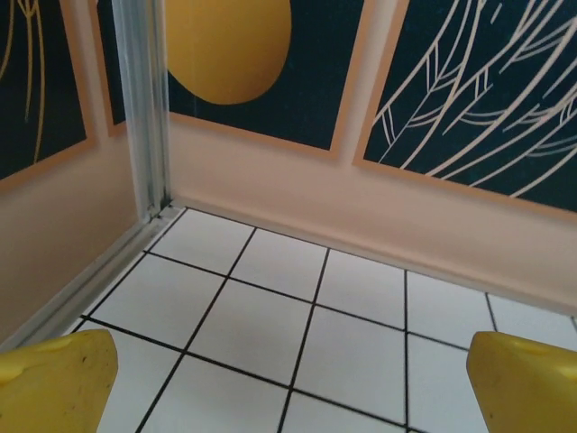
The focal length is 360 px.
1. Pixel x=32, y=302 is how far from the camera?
33.5 centimetres from the camera.
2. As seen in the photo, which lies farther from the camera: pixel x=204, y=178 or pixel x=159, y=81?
Pixel x=204, y=178, by depth.
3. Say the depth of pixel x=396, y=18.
The camera is 34.5 centimetres from pixel x=396, y=18.
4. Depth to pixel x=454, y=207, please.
I'd estimate 42.7 centimetres.
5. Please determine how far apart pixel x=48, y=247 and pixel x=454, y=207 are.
Straight line: 44.8 centimetres.
